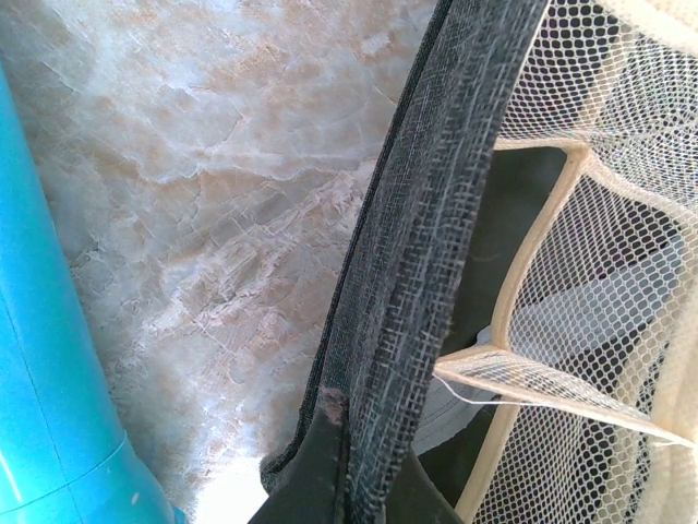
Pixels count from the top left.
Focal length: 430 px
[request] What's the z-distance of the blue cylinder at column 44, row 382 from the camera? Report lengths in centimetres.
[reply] 9.2 cm
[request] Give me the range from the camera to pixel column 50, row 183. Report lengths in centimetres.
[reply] 11.8 cm
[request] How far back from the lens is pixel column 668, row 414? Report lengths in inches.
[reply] 5.5 in
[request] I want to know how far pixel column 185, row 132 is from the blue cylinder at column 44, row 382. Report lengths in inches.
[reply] 3.0 in
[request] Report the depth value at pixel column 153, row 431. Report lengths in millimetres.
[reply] 133 mm
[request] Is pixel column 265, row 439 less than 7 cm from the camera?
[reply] No
